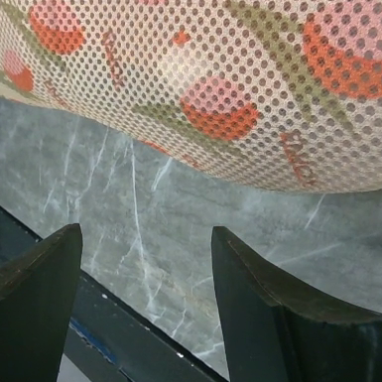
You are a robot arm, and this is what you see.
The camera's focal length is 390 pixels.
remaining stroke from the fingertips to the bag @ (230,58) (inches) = 0.9
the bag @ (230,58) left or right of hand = right
